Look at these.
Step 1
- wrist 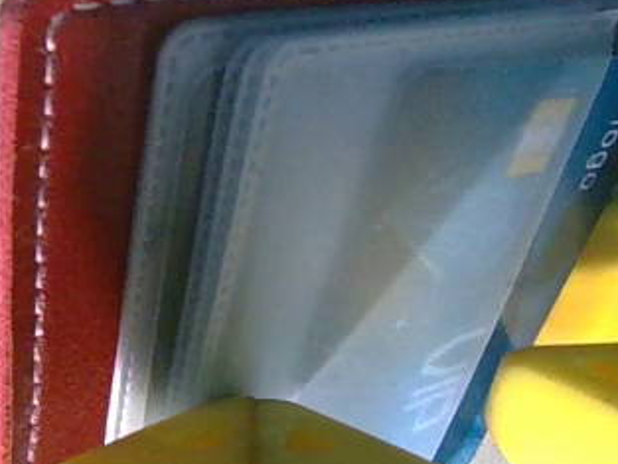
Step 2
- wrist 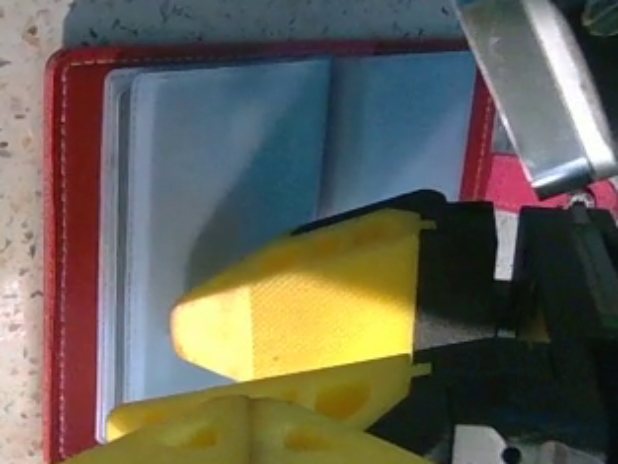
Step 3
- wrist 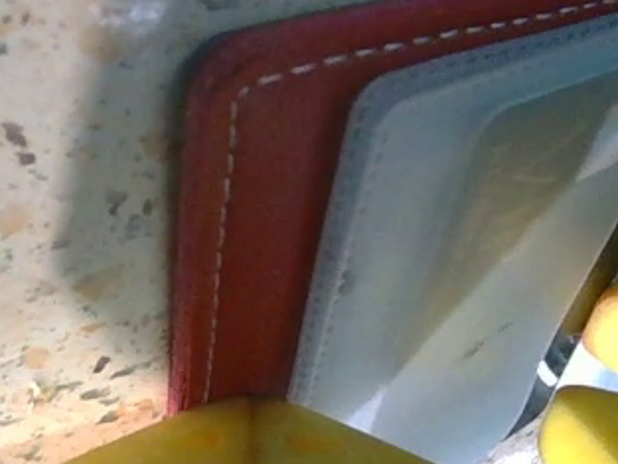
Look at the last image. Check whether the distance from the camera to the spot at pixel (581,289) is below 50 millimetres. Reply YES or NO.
NO
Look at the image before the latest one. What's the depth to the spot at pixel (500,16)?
108 millimetres
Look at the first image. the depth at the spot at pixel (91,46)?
59 millimetres
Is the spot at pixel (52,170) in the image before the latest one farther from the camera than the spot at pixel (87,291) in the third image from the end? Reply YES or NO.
YES
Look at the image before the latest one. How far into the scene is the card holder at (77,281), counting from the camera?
172 millimetres
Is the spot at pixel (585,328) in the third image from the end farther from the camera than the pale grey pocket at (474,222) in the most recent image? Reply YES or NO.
YES
